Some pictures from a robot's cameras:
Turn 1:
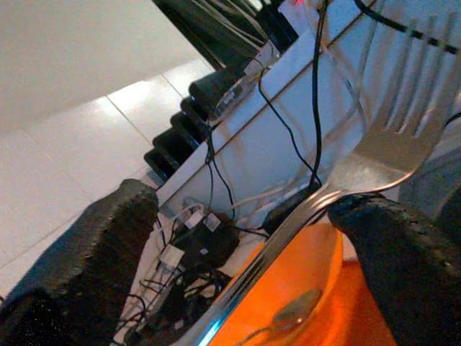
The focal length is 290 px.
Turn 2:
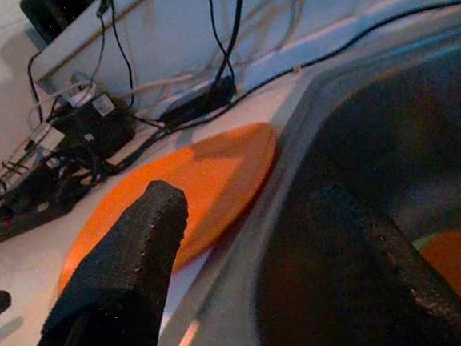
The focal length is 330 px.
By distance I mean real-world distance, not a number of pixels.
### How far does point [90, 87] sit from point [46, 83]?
about 184 millimetres

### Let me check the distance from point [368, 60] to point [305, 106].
about 94 millimetres

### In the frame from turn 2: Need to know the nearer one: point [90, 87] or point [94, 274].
point [94, 274]

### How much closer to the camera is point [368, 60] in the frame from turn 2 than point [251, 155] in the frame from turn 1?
229 millimetres

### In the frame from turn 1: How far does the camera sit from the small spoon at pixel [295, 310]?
about 306 millimetres

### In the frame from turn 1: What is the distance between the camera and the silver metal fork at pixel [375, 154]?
about 110 millimetres

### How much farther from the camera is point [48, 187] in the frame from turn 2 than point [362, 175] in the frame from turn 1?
390 millimetres

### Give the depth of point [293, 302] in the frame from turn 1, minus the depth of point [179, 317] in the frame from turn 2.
135 millimetres

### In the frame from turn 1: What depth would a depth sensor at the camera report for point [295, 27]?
about 472 millimetres

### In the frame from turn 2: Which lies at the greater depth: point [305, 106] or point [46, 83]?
point [46, 83]

